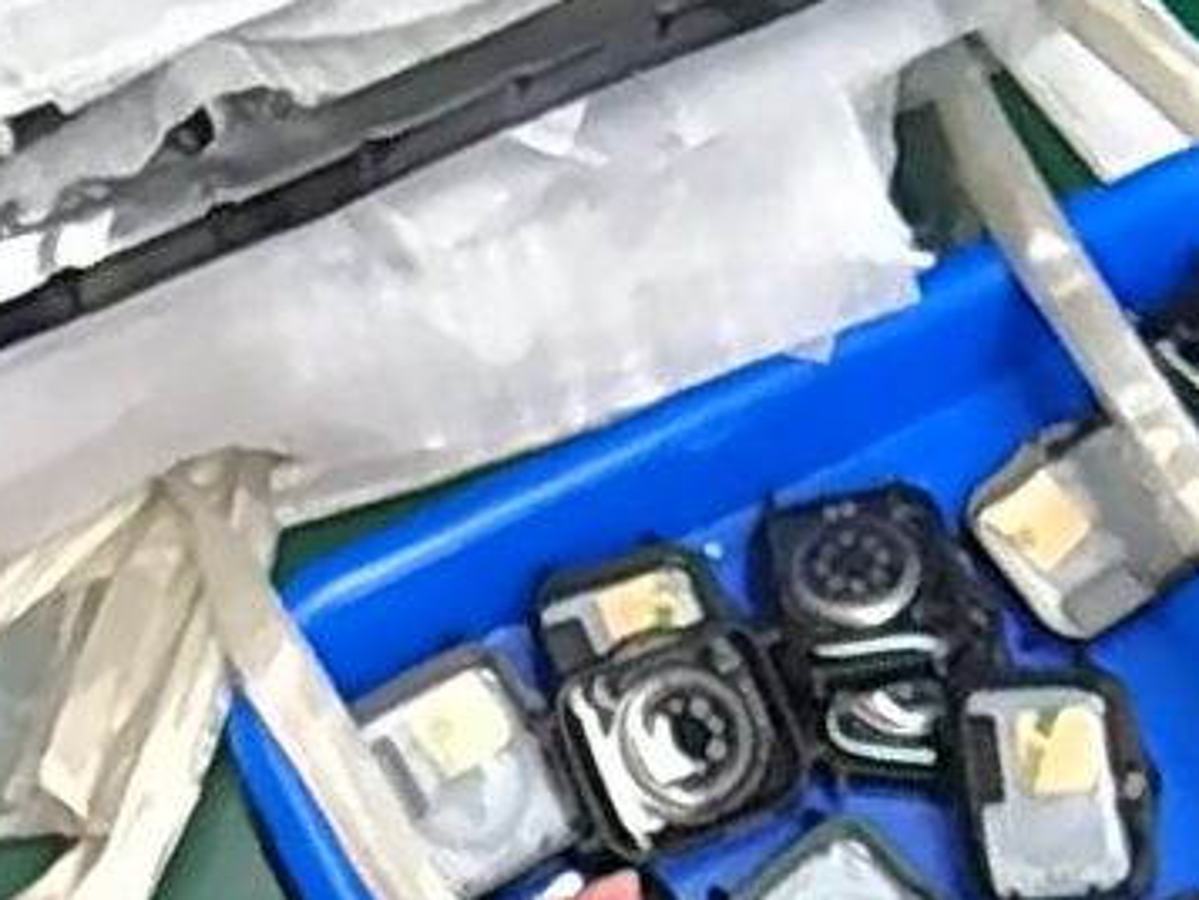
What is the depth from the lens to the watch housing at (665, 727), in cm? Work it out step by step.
Edge pixels: (580, 788), (782, 701)
Real span across the line of sight ≈ 4.0 cm
Span in pixels = √((782 − 580)² + (788 − 701)²) = 220 px
Focal length ≈ 2210 px
Distance = focal length × real span / span in pixels = 2210 × 4.0 / 220 = 40.2 cm
